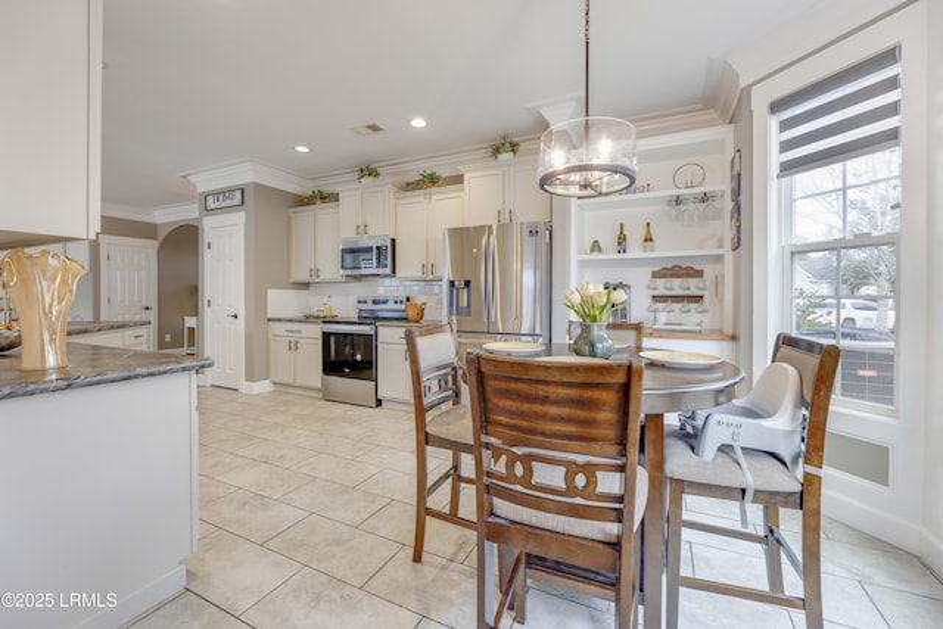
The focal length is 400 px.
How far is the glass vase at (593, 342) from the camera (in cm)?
168.0
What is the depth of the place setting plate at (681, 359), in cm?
161.0
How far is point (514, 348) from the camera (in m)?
1.816
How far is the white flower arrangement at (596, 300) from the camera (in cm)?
167.1
